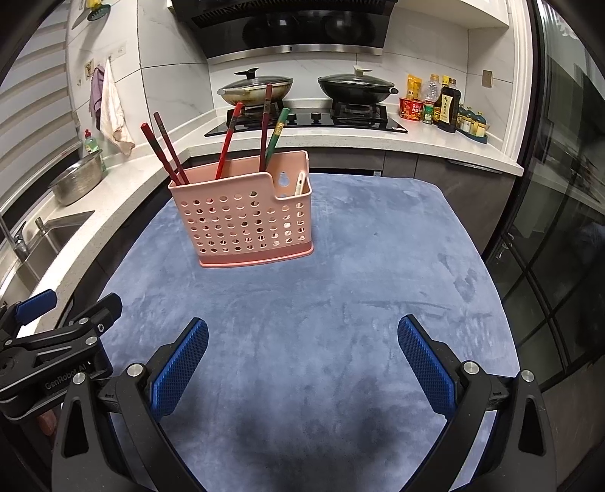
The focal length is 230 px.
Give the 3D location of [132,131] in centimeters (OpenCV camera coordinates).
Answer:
(-66.8, -47.7, 63.1)

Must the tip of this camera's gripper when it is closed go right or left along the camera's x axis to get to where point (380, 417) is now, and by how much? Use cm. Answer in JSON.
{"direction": "right", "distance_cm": 7.9}

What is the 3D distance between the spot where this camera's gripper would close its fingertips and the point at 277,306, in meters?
0.181

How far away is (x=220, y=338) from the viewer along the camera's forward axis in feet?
0.884

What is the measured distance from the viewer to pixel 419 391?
0.207 metres

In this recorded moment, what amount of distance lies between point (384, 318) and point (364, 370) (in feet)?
0.247

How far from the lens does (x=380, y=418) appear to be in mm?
192

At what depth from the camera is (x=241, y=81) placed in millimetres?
754

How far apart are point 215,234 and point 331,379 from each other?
0.241 metres

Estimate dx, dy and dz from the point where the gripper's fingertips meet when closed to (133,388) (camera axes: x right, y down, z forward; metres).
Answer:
(-0.055, 0.006, -0.079)

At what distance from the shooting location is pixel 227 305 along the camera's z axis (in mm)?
305

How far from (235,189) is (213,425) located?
0.276 meters

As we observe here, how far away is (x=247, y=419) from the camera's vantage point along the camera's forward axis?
0.653 feet

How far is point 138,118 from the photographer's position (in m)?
0.599

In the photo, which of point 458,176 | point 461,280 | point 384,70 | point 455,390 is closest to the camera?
point 455,390

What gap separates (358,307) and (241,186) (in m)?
0.213

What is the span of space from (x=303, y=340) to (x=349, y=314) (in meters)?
0.069

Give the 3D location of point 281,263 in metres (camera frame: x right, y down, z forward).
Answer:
(-0.035, 0.013, 0.358)

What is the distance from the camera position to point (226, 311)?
0.298 m

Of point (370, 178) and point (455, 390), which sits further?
point (370, 178)

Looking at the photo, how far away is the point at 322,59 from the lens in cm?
88.8

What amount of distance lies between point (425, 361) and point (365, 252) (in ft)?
0.989

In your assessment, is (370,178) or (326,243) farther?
(370,178)

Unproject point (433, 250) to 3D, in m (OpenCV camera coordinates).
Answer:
(0.223, -0.007, 0.361)

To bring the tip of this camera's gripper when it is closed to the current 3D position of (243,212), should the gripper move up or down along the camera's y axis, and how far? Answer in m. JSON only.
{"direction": "up", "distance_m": 0.091}

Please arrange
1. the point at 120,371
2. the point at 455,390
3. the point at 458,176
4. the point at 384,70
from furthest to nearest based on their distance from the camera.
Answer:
the point at 384,70, the point at 458,176, the point at 120,371, the point at 455,390

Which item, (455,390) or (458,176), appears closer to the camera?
(455,390)
